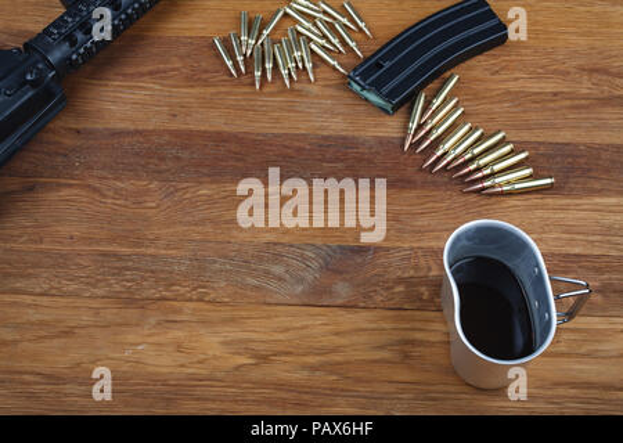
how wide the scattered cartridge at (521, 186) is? Roughly 0.01m
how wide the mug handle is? Roughly 0.03m
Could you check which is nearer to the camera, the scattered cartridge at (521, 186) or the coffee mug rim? The coffee mug rim
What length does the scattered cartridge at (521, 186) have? Roughly 0.06m
